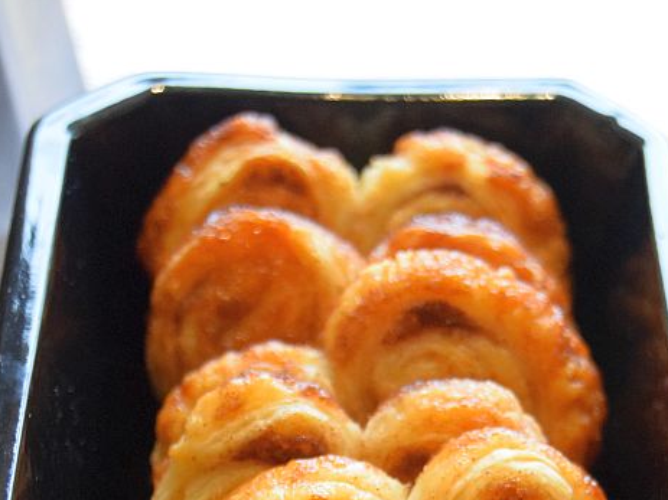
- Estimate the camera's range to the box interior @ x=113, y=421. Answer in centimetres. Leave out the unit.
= 34.7
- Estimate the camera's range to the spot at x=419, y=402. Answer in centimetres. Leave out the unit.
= 31.6
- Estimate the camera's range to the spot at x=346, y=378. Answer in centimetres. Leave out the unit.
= 33.3
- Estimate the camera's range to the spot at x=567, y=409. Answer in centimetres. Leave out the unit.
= 33.2
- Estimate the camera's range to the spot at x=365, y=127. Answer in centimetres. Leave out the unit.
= 37.0
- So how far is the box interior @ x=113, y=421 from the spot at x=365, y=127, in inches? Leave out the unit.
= 2.9
